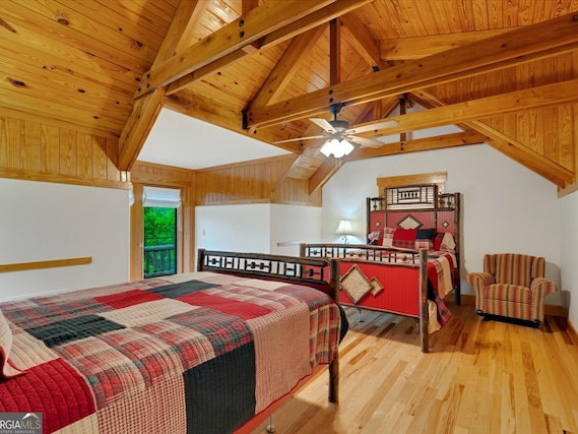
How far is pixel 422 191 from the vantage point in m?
4.98

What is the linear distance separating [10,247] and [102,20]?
2153mm

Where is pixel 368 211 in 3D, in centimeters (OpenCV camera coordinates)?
(151, -10, 547)

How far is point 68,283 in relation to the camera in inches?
125

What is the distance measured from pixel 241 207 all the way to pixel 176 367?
4.61 metres

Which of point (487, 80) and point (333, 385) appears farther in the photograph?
point (487, 80)

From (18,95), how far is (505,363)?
499cm

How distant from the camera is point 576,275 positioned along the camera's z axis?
3.08 meters

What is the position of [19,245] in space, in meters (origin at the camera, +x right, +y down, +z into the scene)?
(-2.49, 0.26, 2.86)

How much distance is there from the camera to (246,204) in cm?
555

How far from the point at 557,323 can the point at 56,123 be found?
6.21 m

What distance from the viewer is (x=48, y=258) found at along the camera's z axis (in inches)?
119

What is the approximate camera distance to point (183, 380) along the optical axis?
110 centimetres

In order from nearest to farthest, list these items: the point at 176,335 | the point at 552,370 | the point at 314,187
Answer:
the point at 176,335 → the point at 552,370 → the point at 314,187

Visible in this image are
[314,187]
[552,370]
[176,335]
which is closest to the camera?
[176,335]

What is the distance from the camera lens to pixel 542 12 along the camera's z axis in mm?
2394

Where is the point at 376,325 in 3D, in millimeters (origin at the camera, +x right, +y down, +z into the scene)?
(1124, 1387, 3701)

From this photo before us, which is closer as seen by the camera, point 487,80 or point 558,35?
point 558,35

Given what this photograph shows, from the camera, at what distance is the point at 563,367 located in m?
2.53

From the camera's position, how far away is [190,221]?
249 inches

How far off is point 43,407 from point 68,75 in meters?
2.86

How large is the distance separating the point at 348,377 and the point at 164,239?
4.97 meters

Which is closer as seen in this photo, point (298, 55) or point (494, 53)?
point (494, 53)
